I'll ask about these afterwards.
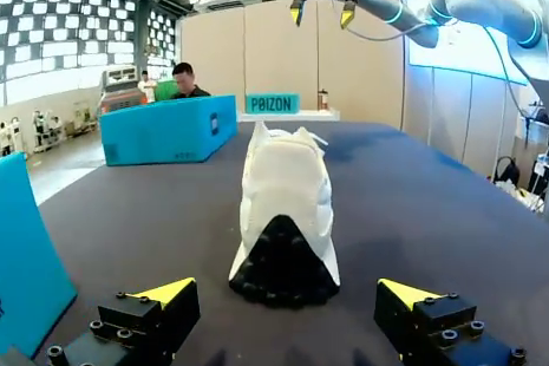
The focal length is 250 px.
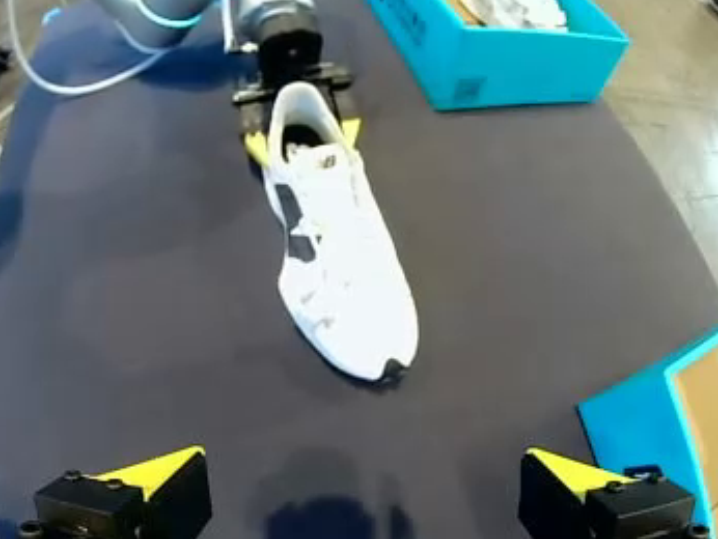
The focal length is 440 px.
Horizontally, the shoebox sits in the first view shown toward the left.
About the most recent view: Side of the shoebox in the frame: right.
